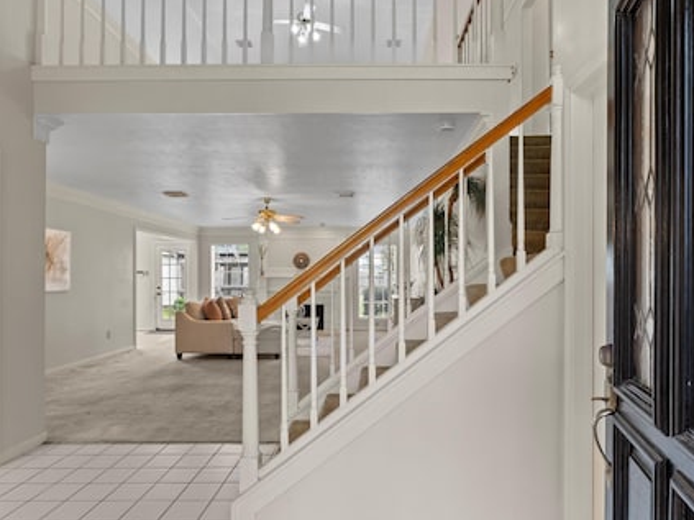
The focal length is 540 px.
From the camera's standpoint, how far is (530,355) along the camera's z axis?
2.39 meters

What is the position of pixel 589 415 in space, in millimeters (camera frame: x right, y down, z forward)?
(1055, 678, 2297)

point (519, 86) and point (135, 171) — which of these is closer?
point (519, 86)

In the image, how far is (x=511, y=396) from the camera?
239cm

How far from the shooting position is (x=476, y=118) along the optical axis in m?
3.86

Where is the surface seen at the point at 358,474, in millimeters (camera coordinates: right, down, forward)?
(54, 978, 2432)

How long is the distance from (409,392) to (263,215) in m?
5.11

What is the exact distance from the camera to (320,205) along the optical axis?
8.30 metres

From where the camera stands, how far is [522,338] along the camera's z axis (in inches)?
94.1

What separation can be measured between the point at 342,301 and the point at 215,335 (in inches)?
226

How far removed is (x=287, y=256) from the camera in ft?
40.3

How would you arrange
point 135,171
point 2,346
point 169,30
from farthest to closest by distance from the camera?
point 169,30, point 135,171, point 2,346

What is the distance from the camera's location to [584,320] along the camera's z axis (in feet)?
7.53

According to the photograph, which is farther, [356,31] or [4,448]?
[356,31]

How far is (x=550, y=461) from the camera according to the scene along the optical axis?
93.9 inches

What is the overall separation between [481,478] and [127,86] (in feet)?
11.0

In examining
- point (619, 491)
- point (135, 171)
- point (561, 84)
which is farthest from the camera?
point (135, 171)

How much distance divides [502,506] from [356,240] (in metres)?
1.38

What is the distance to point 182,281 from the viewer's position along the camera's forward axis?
12.5 m

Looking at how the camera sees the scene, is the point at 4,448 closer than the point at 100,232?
Yes

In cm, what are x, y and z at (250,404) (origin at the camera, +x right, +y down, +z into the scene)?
(-44, 67, 250)

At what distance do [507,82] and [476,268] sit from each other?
1.27m

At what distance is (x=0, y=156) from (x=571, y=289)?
3534mm
